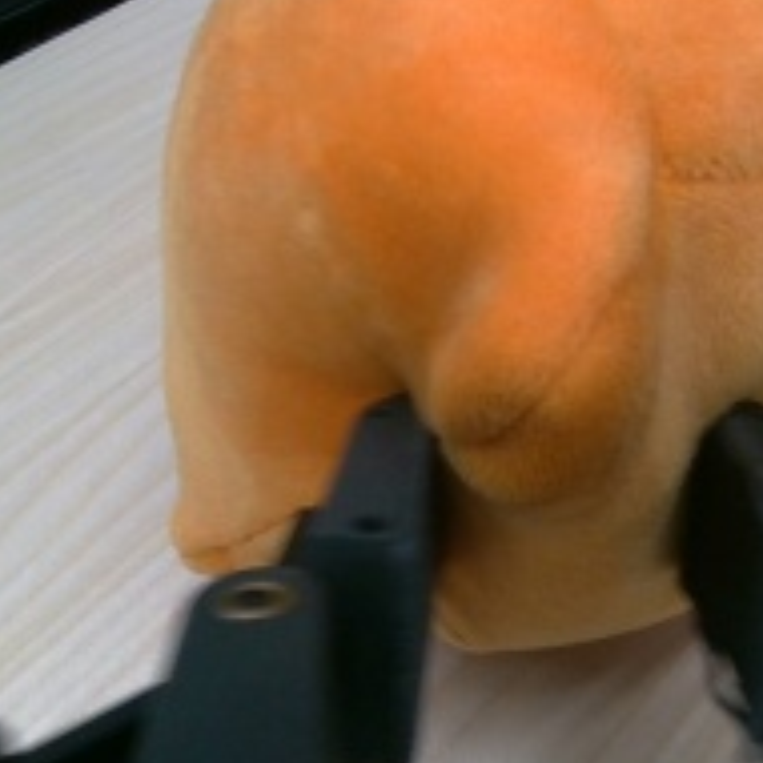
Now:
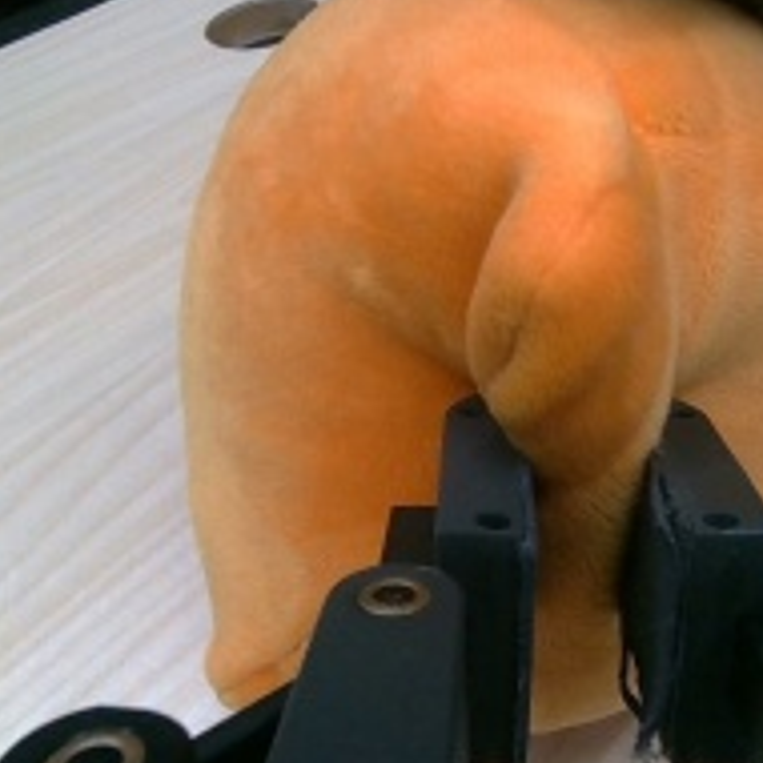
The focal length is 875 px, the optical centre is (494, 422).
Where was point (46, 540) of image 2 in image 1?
[62, 534]
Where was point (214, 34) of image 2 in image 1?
hidden
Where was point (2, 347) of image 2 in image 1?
[24, 339]
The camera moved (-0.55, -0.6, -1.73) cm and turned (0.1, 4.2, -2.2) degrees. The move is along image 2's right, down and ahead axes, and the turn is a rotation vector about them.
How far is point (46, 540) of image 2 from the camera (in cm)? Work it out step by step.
In image 1: (62, 534)
Lens distortion: small
Without the rotation = (62, 534) rotated by (-0.1, -4.2, 2.2) degrees = (-25, 522)
Parallax in x = -25 - 46 = -71 px
Pixels from centre = -25 - 494 = -519 px
Depth = (focal length · move right - pixels from centre · move ahead) / parallax = (875 · (-0.55) - (-519) · (-1.73)) / (-71) = (-481.25 - 897.87) / (-71) = -1379.12 / (-71) = 19.4 cm
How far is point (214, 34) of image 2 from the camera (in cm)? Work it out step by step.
In image 1: hidden, so can't triangulate
Estimated depth ≈ 36.9 cm
